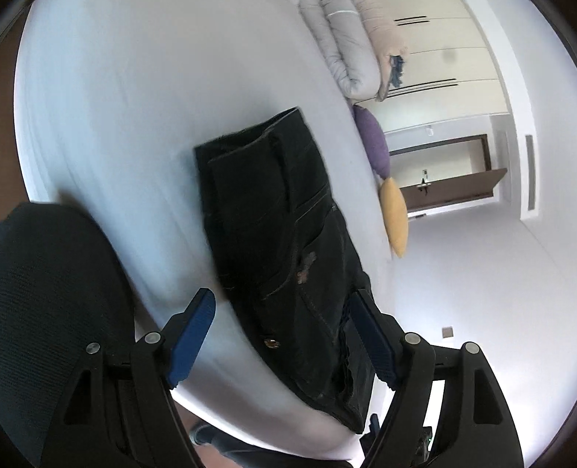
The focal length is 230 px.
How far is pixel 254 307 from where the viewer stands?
0.155 m

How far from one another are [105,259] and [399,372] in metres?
0.135

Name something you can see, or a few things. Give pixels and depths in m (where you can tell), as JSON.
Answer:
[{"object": "black pants", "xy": [274, 223]}, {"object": "white bed", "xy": [105, 124], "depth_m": 0.093}]

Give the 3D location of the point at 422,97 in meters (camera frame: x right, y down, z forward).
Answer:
(1.659, -1.703, 2.086)

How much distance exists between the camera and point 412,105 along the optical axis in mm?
2206

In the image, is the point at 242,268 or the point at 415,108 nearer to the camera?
the point at 242,268

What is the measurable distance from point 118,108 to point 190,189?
0.267 feet

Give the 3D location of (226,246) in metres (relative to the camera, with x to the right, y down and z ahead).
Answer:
(-0.041, 0.008, 0.147)

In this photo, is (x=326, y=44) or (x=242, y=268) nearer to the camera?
(x=242, y=268)

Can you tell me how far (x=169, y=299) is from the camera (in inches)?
4.68

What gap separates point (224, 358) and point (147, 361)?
0.319ft

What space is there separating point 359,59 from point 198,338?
107.0 centimetres

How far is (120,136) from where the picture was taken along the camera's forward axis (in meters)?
0.103

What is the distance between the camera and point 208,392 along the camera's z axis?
4.75 inches

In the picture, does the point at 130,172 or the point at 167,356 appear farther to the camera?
the point at 130,172

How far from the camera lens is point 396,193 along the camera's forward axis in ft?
3.587

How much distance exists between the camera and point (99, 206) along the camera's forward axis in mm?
90

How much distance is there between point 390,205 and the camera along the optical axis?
1098 millimetres
